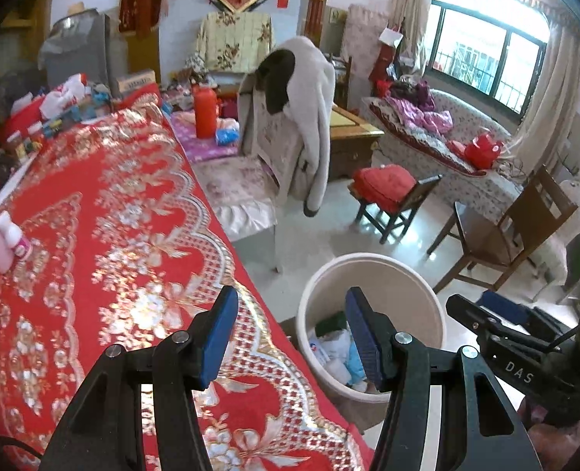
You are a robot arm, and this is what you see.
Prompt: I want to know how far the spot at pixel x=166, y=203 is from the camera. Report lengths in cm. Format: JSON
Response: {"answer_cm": 39.4}

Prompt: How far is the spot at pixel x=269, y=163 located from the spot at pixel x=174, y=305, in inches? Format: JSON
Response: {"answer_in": 31.3}

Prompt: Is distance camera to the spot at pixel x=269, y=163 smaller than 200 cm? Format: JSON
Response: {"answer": true}

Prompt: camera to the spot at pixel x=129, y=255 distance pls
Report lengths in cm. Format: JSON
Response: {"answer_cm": 30.8}

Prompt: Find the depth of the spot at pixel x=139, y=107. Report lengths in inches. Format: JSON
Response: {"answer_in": 23.4}

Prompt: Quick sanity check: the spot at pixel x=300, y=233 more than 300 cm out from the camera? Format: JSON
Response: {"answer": false}

